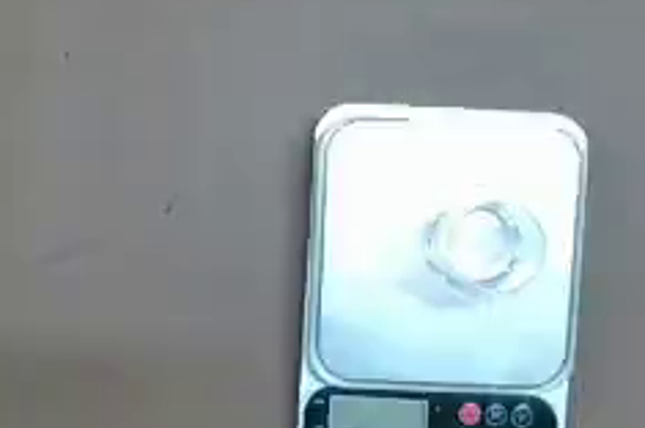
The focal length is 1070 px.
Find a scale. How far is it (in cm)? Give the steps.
Position in the image: (446, 212)
Endpoints: (305, 285), (573, 301)
Size in the image = sqrt((573 - 305)^2 + (301 - 285)^2) = 268 px
Actual size: about 14.4 cm
Depth = focal length * actual size / size in the image = 1070 * 14.4 / 268 = 57.5 cm
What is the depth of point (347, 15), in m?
0.584
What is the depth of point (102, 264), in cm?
60.0
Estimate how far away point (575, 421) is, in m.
0.604
